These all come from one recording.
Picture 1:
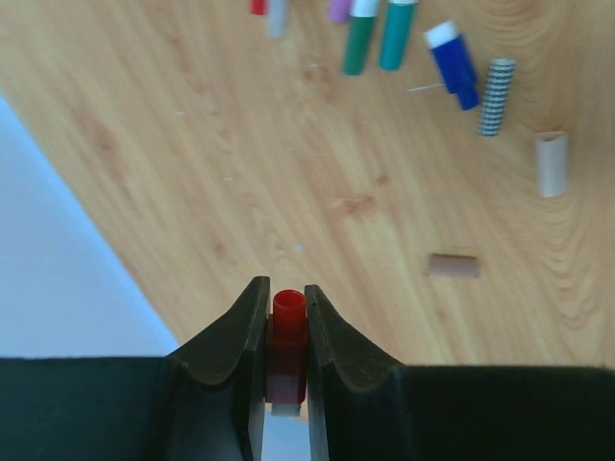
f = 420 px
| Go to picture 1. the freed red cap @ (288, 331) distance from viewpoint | 11.3 centimetres. |
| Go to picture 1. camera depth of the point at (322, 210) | 31.1 centimetres. |
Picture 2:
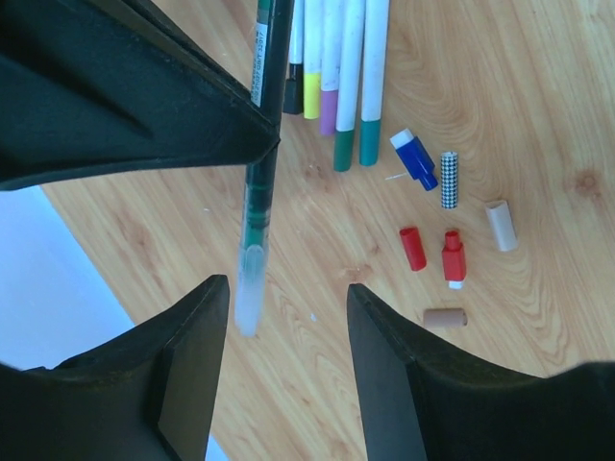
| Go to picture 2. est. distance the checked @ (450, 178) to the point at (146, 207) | 33.0 centimetres. |
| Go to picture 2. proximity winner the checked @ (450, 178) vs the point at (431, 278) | The checked @ (450, 178). |
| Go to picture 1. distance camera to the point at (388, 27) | 20.1 centimetres. |
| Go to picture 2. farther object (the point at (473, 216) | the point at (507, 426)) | The point at (473, 216). |
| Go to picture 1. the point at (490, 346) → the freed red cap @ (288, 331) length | 23.9 centimetres. |
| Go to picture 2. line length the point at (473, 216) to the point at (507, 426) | 24.3 centimetres. |
